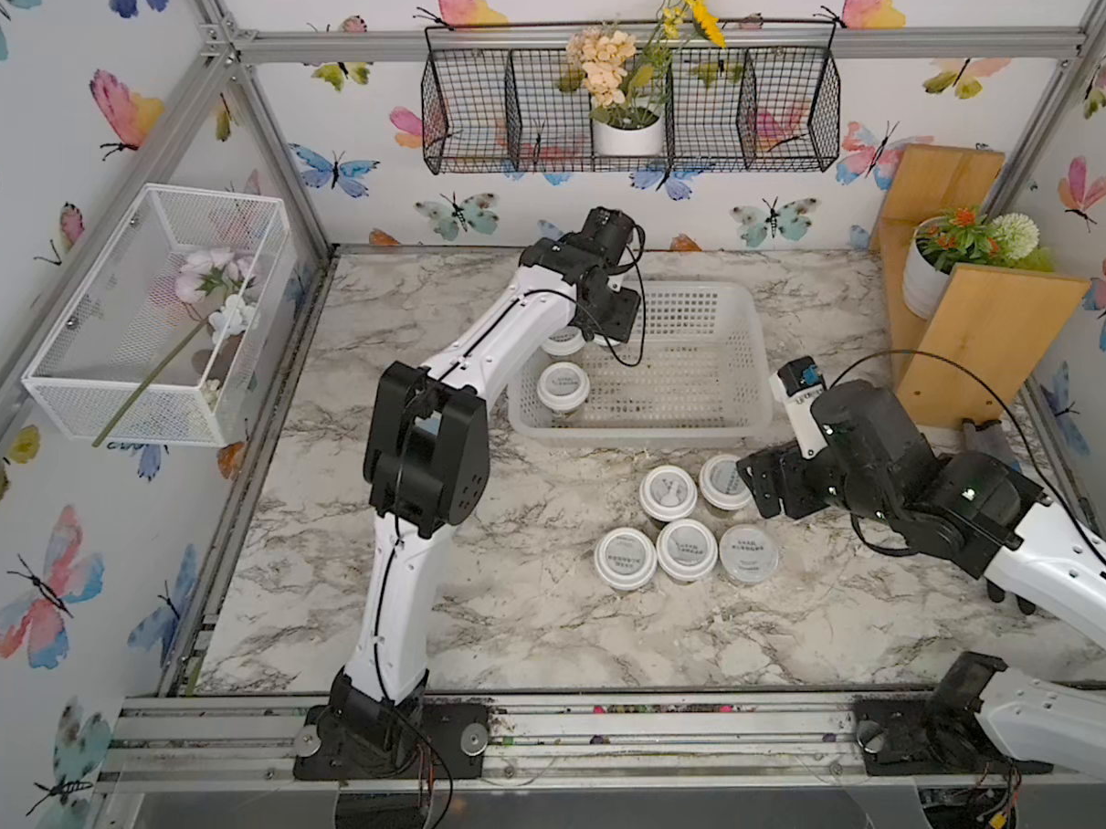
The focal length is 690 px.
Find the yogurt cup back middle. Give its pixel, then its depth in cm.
(666, 492), 87.1 cm
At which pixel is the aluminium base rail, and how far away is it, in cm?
(490, 741), 75.2 cm
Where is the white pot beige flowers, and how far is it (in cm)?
(625, 77), 84.1 cm
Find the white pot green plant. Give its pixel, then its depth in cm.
(938, 243), 94.3 cm
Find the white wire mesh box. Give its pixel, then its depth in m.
(182, 315), 0.750 m
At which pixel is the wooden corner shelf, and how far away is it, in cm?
(987, 336), 85.8 cm
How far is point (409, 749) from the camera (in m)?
0.684
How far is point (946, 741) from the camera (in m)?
0.664
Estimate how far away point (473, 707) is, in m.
0.772
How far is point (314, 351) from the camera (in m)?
1.094
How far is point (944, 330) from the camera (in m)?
0.862
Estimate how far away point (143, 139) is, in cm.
80.9
